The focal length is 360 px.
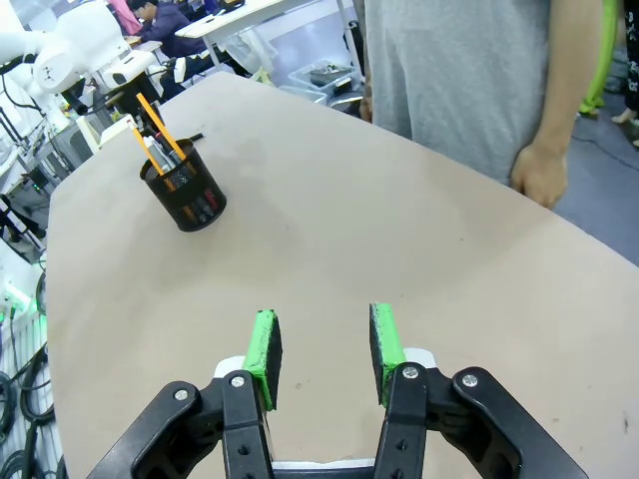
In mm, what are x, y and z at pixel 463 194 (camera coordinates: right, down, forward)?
(159, -59, 379)

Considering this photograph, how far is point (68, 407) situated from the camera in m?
0.337

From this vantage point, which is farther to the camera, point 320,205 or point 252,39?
point 252,39

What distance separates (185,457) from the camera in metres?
0.093

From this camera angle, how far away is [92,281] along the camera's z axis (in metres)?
0.472

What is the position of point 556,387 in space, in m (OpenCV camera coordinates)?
(0.184, 0.109, 0.225)

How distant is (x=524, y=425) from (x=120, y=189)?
2.408ft

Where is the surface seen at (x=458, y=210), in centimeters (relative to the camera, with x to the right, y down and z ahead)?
(14.8, -4.0, 36.7)

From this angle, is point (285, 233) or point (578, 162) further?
point (578, 162)

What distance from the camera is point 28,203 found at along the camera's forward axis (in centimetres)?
199.9

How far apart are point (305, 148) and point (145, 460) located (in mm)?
491

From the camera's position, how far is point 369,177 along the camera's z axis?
1.443ft

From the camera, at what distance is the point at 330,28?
3342 millimetres

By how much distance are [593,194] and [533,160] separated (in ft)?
4.040

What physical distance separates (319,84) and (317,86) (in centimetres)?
8.7

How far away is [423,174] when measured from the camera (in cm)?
41.7

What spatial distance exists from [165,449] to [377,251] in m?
0.301

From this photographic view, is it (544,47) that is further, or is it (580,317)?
(544,47)

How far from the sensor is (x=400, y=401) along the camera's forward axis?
93 millimetres

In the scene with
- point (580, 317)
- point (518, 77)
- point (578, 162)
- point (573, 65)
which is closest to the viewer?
point (580, 317)

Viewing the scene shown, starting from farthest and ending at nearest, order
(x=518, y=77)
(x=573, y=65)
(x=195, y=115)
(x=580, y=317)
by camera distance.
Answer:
1. (x=195, y=115)
2. (x=518, y=77)
3. (x=573, y=65)
4. (x=580, y=317)

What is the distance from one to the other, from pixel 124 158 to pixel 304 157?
0.487m

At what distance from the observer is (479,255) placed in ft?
1.064
